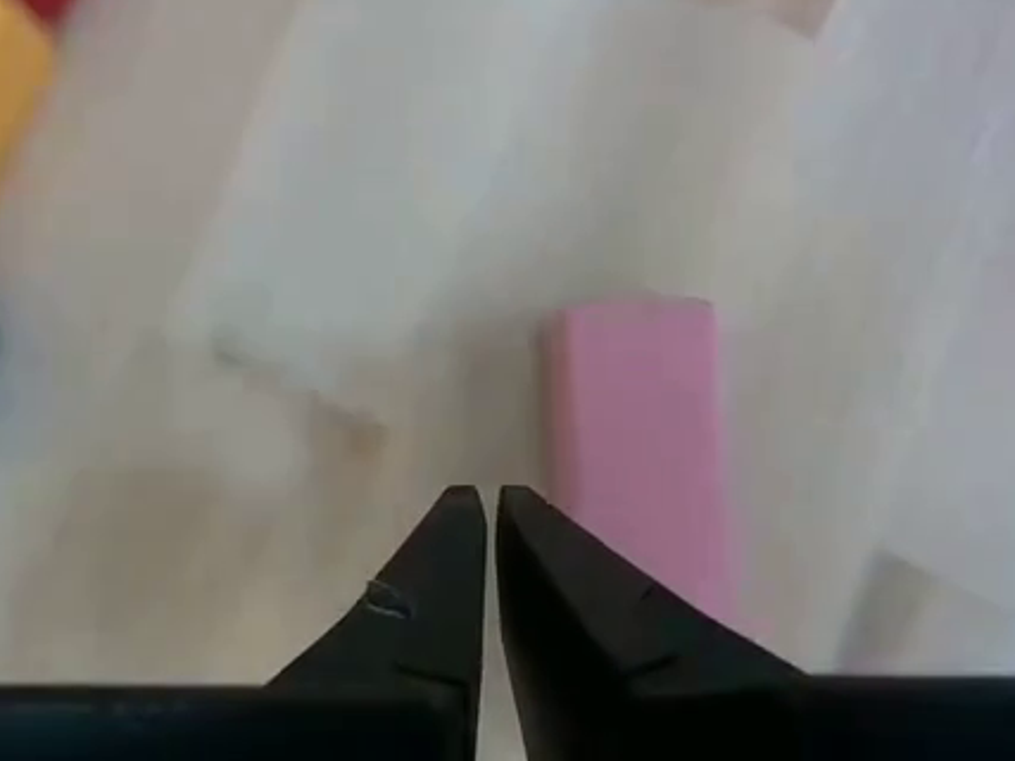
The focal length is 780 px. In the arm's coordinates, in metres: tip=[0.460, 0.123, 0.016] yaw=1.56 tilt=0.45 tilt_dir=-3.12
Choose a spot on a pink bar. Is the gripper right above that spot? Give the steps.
Pink bar: pixel (638, 448)
Spot straight below the gripper: (493, 517)
Gap right in the image ≈ 0.023 m
Gap up in the image ≈ 0.012 m
Image right, in the arm's axes = (cos(yaw), sin(yaw)) = (cos(1.56), sin(1.56)) = (0.011, 1.000)
Image up, in the arm's axes = (-sin(yaw), cos(yaw)) = (-1.000, 0.011)
Move = gap right × image right + gap up × image up = 0.023 × (0.011, 1.000) + 0.012 × (-1.000, 0.011) = (-0.012, 0.023) m
Target = tip + move = (0.460, 0.123) + (-0.012, 0.023) = (0.448, 0.146) m
Distance to move = √((-0.012)² + 0.023²) = 0.026 m
Lined up (within 0.02 m)? 0.026 ≥ 0.02, so no
